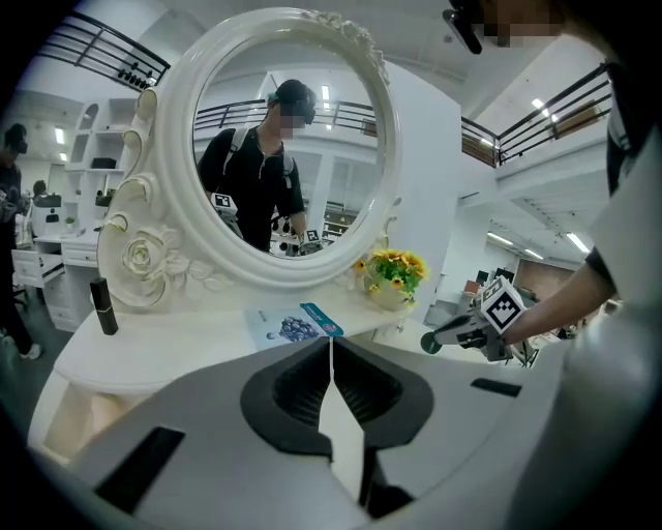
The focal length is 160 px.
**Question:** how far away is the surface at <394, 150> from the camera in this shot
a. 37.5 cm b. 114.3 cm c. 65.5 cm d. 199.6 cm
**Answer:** a

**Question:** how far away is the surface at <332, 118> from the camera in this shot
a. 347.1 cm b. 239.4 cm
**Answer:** b

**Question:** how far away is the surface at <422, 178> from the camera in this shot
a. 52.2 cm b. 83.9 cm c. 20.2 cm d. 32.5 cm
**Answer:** a

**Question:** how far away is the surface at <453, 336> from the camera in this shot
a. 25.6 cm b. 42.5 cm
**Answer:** a

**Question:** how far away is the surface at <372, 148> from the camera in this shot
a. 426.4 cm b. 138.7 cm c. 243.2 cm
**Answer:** c

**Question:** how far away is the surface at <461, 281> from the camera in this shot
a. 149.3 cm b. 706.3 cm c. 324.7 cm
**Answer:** c

